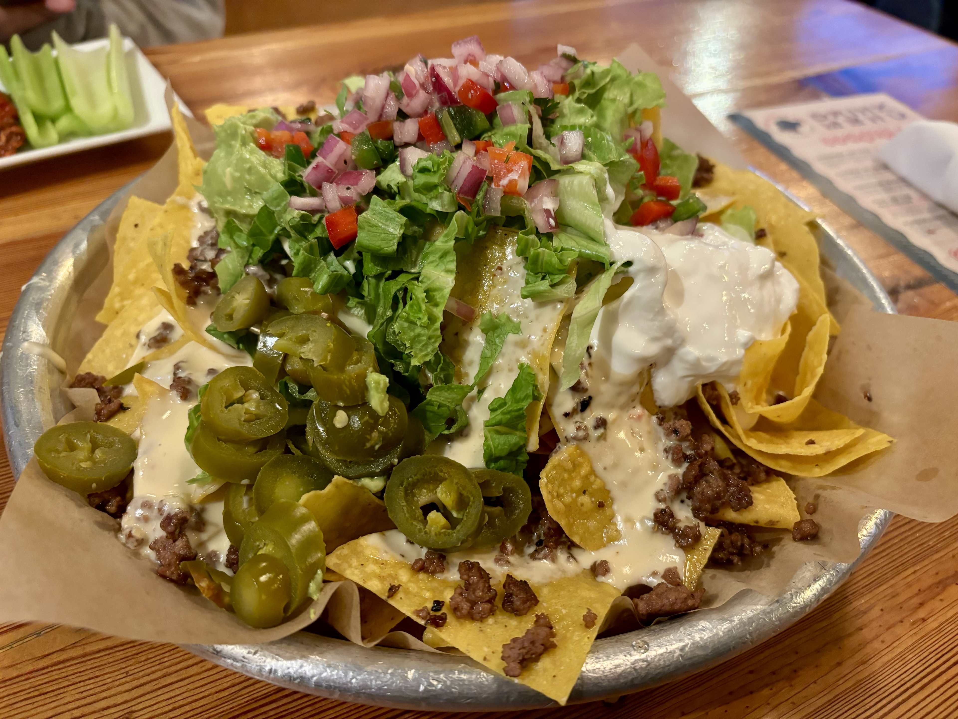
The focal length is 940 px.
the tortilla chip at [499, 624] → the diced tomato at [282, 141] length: 20 centimetres
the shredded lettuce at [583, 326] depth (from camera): 29 centimetres
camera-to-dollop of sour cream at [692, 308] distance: 31 centimetres
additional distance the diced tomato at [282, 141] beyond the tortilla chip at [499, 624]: 10 centimetres
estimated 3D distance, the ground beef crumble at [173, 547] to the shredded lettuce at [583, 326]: 14 centimetres
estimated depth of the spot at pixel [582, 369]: 30 centimetres
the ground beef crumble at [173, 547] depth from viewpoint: 27 centimetres
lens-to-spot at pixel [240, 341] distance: 32 centimetres
